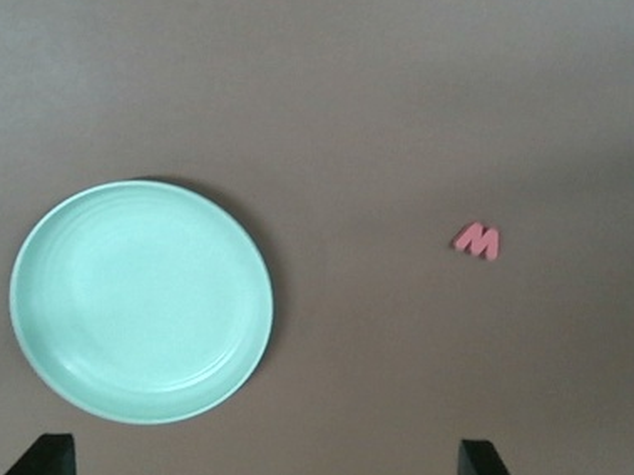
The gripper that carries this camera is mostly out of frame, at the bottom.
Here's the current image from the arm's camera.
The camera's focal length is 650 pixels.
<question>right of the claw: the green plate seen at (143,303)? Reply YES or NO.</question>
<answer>NO</answer>
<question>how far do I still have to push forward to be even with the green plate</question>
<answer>~35.5 cm</answer>
